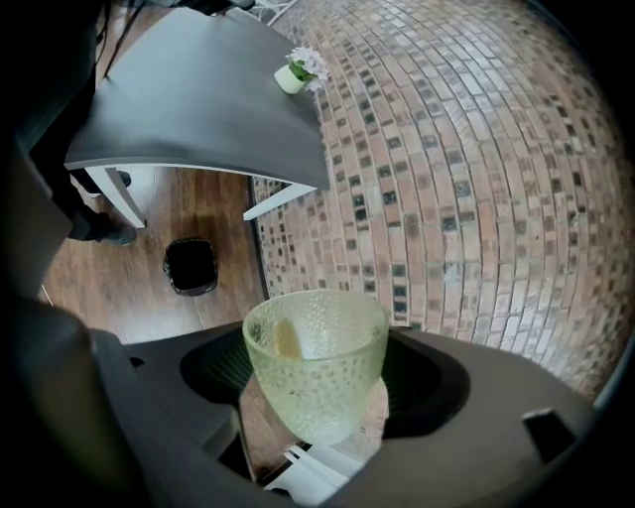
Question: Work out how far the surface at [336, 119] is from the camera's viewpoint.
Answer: about 545 millimeters

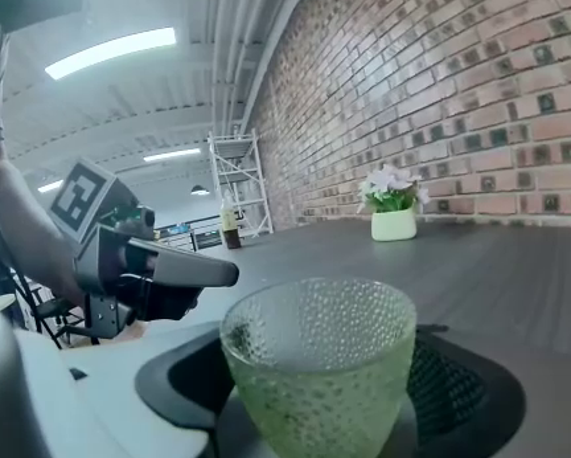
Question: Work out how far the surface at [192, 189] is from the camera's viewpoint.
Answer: about 4868 millimeters

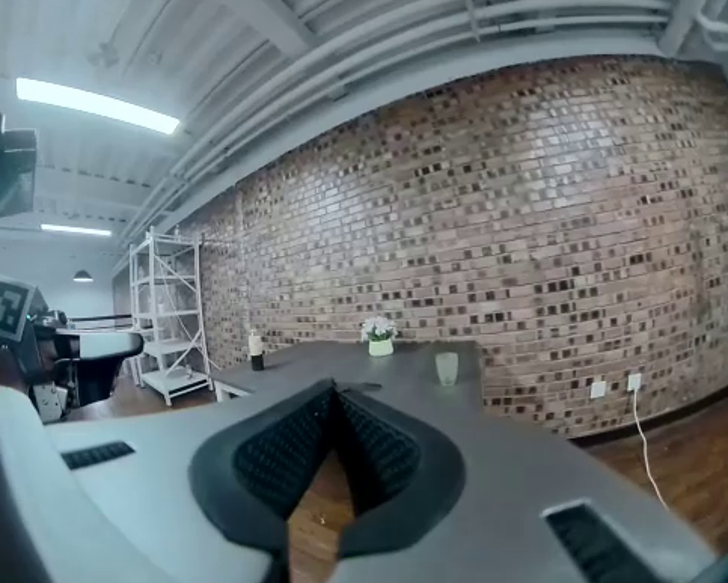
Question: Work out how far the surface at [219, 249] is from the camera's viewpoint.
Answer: about 2137 millimeters

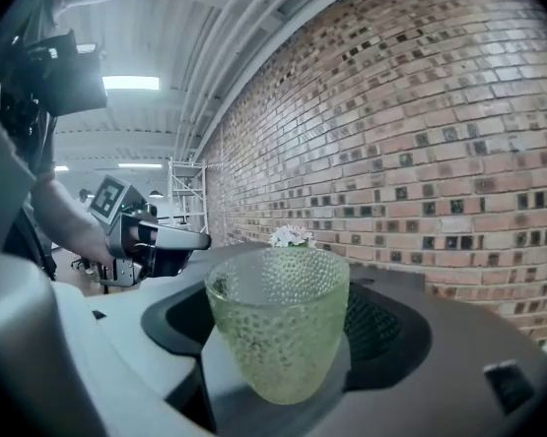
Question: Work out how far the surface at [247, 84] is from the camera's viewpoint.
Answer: about 1169 millimeters

